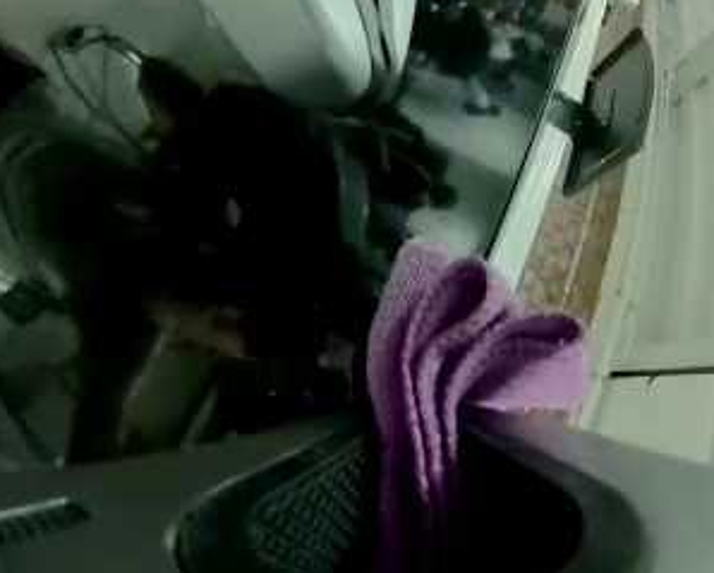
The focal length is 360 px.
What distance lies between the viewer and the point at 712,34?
113.4cm

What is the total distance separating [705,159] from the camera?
1.237 meters

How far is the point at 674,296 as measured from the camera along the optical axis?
1201 millimetres

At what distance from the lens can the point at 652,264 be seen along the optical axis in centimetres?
141.1

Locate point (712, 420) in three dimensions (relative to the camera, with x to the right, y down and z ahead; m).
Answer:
(0.804, 0.353, 0.592)

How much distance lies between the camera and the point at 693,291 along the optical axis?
43.46 inches

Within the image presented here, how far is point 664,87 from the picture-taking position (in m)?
1.491

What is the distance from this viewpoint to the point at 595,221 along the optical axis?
1356 millimetres

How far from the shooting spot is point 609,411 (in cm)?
93.6

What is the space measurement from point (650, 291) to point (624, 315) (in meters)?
0.480

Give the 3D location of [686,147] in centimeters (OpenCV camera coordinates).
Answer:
(181.8, -73.5, 141.3)

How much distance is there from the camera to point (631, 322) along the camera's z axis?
1.105 metres

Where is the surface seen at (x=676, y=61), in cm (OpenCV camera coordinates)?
(194.8, -136.2, 143.2)

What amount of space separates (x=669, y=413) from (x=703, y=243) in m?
0.937
